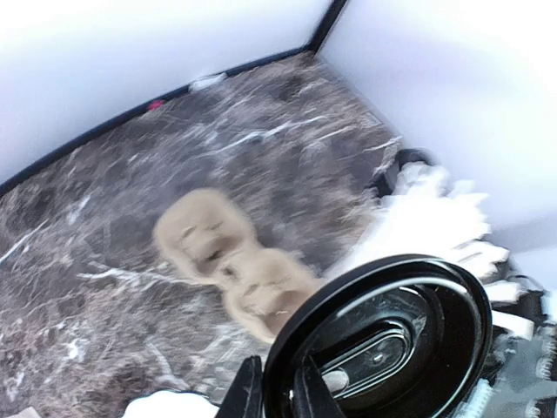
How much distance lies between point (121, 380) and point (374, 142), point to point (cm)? Approximately 60.1 cm
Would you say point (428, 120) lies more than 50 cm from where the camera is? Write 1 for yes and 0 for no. 1
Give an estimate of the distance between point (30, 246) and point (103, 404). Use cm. Approximately 21.8 cm
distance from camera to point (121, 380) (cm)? Approximately 28.0 cm
